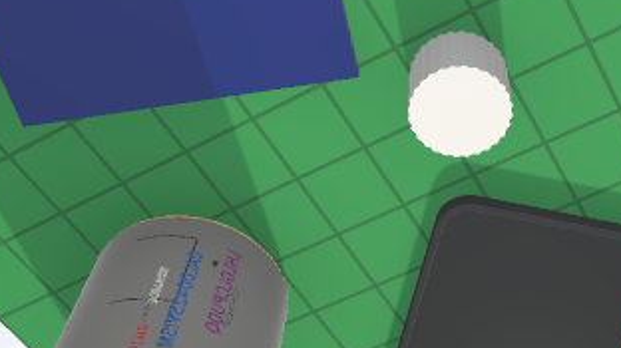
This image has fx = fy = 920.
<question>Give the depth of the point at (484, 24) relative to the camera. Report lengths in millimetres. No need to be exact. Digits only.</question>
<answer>262</answer>
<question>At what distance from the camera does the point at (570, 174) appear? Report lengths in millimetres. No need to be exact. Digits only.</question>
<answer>287</answer>
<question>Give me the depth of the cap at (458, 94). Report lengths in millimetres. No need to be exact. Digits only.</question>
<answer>251</answer>
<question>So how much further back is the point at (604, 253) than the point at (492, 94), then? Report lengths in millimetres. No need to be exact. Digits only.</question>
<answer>42</answer>
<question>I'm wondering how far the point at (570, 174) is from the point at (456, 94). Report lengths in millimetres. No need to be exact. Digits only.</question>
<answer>59</answer>
